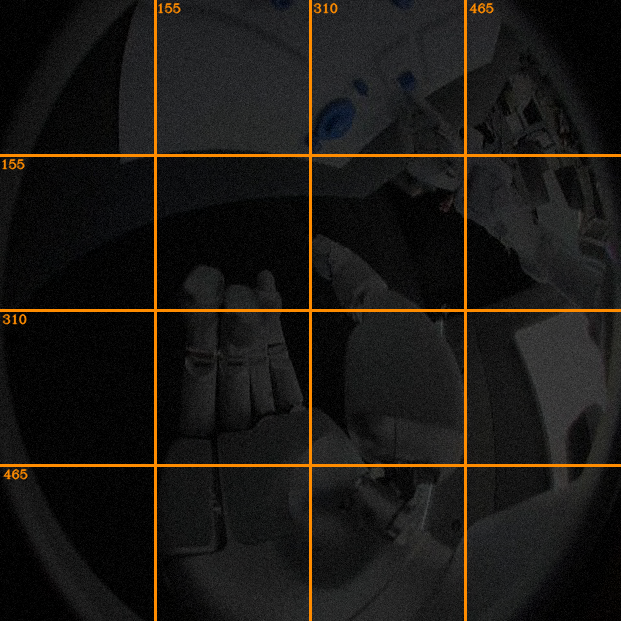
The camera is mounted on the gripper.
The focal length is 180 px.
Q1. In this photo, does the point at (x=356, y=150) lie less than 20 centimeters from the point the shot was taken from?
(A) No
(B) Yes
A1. A

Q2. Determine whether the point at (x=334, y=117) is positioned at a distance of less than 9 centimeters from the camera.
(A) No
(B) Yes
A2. A

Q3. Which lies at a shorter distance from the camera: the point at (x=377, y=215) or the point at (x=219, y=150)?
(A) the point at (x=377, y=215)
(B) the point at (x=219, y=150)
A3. B

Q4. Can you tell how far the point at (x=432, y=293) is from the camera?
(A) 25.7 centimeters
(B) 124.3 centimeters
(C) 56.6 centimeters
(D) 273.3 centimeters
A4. D

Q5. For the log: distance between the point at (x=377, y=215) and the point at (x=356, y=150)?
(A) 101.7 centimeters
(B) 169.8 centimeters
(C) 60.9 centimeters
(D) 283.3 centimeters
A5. B

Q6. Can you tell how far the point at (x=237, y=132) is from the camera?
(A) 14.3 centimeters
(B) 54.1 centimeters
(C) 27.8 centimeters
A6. A

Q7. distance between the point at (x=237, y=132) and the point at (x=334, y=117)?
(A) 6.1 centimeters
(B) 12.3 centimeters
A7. B

